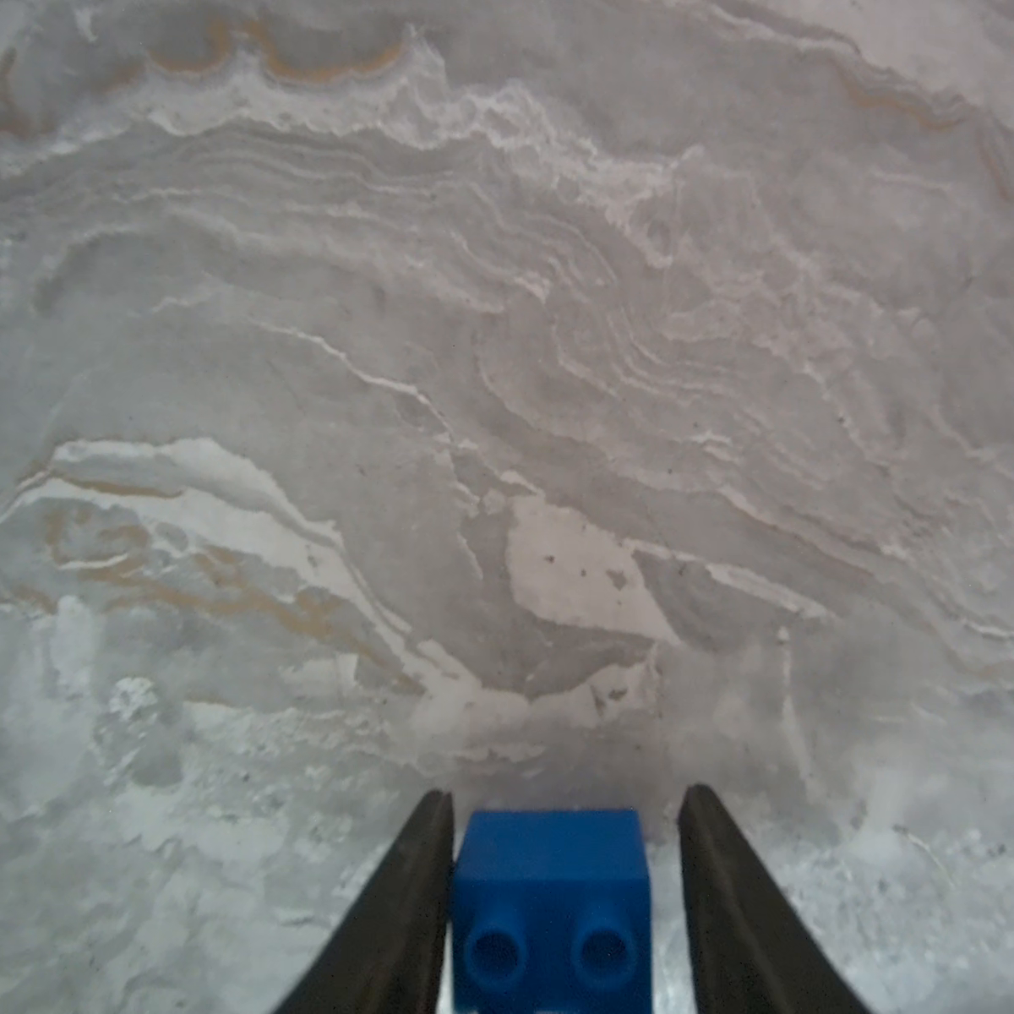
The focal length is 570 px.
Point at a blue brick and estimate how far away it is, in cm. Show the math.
Position in the image: (551, 874)
Edge pixels: (451, 912), (649, 912)
Apparent size = 649 - 451 = 198 px
Real size ≈ 2.8 cm
Distance from the camera = focal length × real size / apparent size = 570 × 2.8 / 198 = 8.1 cm
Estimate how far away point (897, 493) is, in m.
0.107
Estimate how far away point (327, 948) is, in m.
0.064
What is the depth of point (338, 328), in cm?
11.0
